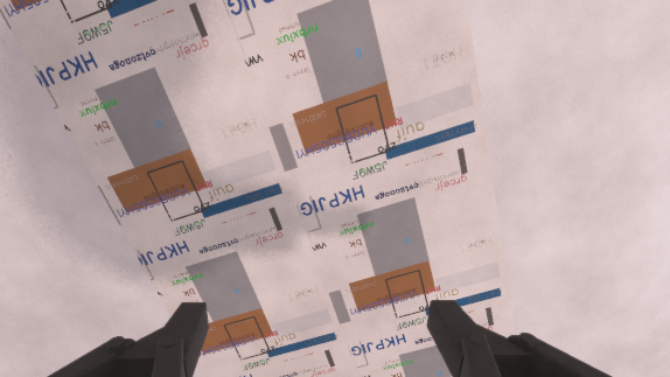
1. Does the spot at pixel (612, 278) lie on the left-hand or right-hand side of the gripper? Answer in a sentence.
Compared with the jaws, the spot at pixel (612, 278) is off to the right.
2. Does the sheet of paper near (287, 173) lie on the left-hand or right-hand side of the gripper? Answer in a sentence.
Compared with the jaws, the sheet of paper near (287, 173) is off to the left.
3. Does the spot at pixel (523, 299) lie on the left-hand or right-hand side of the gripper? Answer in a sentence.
Compared with the jaws, the spot at pixel (523, 299) is off to the right.
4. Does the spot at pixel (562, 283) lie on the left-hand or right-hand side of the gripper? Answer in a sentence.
Compared with the jaws, the spot at pixel (562, 283) is off to the right.
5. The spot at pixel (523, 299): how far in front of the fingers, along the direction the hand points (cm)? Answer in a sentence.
The spot at pixel (523, 299) lies ahead of the gripper tips, along the gripper axis, by 8.6 cm.
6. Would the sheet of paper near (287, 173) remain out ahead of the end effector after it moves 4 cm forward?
Yes.
